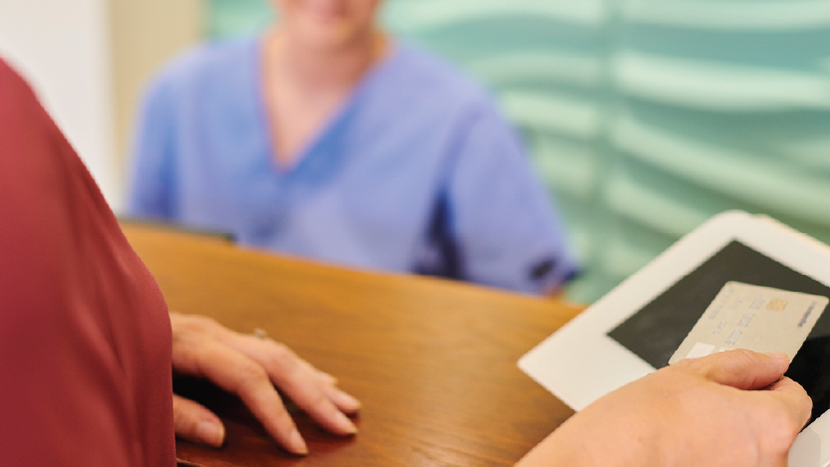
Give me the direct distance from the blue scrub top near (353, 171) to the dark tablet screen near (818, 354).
Approx. 70.2 cm.

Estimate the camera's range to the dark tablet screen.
Approx. 45.4 cm.

